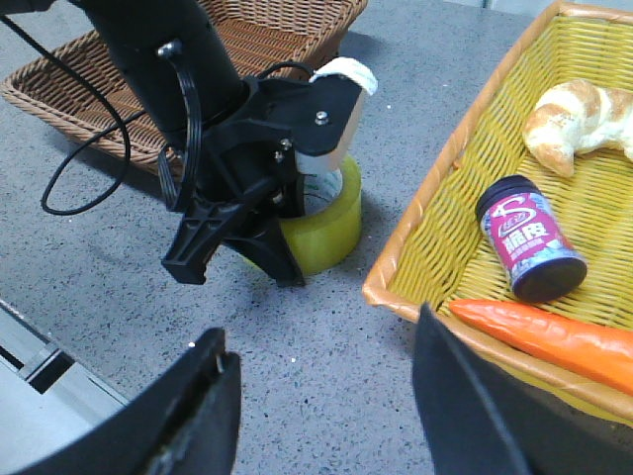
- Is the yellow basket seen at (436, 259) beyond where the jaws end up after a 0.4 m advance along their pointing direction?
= no
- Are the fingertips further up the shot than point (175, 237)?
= no
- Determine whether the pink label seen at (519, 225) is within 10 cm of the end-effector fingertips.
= no
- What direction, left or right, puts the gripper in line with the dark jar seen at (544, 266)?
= right
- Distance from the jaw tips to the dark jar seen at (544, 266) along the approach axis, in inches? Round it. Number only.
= 7
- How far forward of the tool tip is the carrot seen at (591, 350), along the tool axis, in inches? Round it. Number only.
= 5
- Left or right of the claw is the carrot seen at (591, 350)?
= right
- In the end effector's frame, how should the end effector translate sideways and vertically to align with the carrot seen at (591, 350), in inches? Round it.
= right by 6, down by 4
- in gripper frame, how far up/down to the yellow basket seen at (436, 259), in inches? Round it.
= down by 3
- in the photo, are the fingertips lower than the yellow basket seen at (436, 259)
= yes
